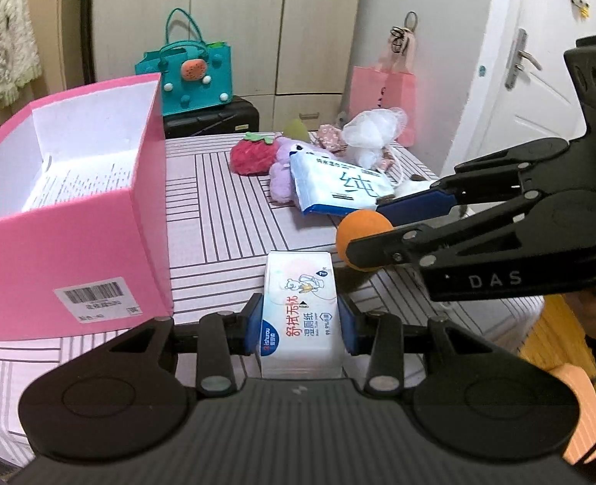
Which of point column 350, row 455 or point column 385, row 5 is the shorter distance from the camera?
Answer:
Point column 350, row 455.
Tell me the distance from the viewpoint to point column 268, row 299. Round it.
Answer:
~0.16 meters.
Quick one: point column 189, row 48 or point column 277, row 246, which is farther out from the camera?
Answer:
Point column 189, row 48.
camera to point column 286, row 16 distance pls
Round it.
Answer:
~0.84 meters.
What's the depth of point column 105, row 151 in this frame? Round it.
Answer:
~0.32 meters.
